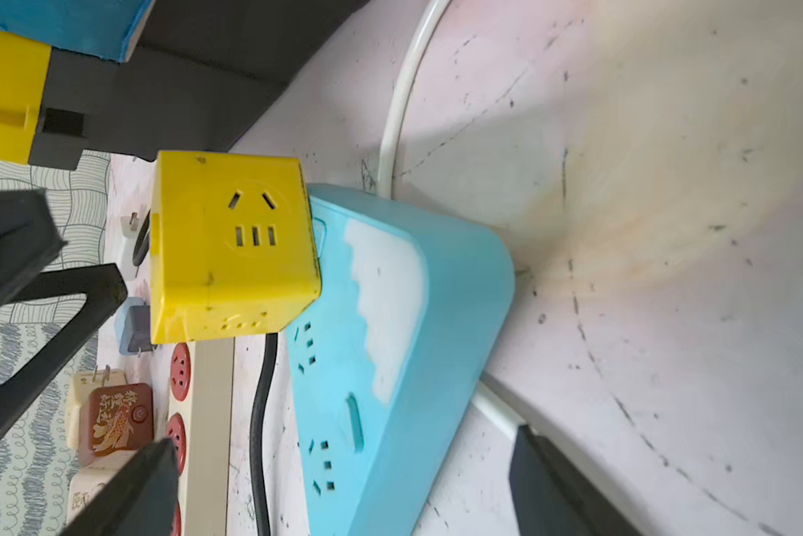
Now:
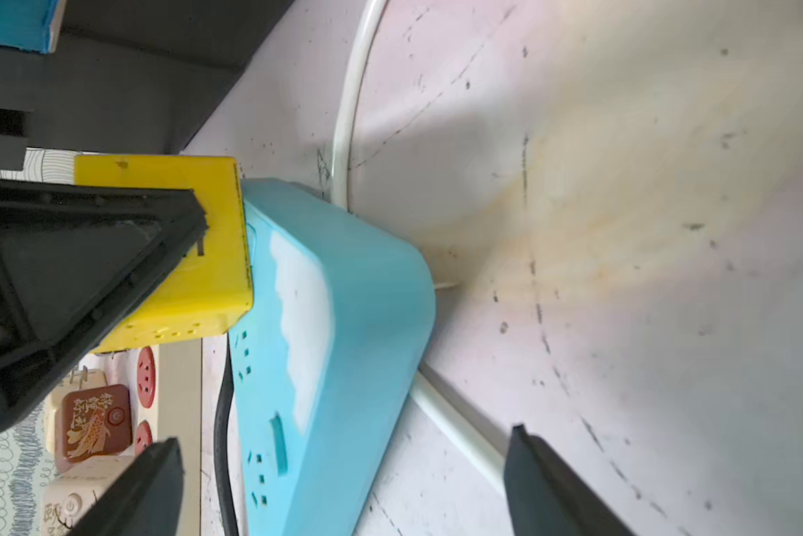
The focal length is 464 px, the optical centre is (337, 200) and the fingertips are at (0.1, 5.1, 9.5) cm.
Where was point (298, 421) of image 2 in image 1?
[378, 398]
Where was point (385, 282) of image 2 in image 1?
[471, 260]
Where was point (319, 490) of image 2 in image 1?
[394, 471]
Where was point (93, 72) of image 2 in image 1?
[156, 82]
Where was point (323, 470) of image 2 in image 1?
[399, 449]
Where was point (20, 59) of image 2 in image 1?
[97, 66]
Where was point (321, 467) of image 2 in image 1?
[397, 445]
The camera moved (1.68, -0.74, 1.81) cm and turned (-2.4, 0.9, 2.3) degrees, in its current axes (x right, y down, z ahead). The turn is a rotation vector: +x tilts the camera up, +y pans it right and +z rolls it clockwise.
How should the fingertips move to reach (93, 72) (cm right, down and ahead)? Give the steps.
Match in image 1: (156, 82)
Lens distortion: small
Without the rotation = (156, 82) rotated by (2.4, -0.9, -2.3) degrees = (140, 68)
Parallax in x = 140 - 93 = 47 px
Pixels from centre = 140 - 337 = -197 px
Depth = (focal length * move right - pixels from centre * move ahead) / parallax = (464 * 1.68 - (-197) * 1.81) / 47 = (779.52 - (-356.57)) / 47 = 1136.09 / 47 = 24.2 cm
Right of the camera: about -12.7 cm
Down from the camera: about -6.2 cm
From the fingertips = (right, down, depth) - fingertips = (-12.7, -6.2, 24.2) - (0.1, 5.1, 9.5) = (-12.8, -11.3, 14.7) cm
Is that point where the fingertips would close? no
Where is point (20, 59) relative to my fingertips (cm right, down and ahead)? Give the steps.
Match in image 1: (97, 66)
Lens distortion: small
Without the rotation = (97, 66) rotated by (2.4, -0.9, -2.3) degrees = (79, 54)
Parallax in x = 79 - 20 = 59 px
Pixels from centre = 79 - 337 = -258 px
Depth = (focal length * move right - pixels from centre * move ahead) / parallax = (464 * 1.68 - (-258) * 1.81) / 59 = (779.52 - (-466.98)) / 59 = 1246.5 / 59 = 21.1 cm
Right of the camera: about -14.4 cm
Down from the camera: about -6.0 cm
From the fingertips = (right, down, depth) - fingertips = (-14.4, -6.0, 21.1) - (0.1, 5.1, 9.5) = (-14.5, -11.1, 11.6) cm
Is that point where the fingertips would close? no
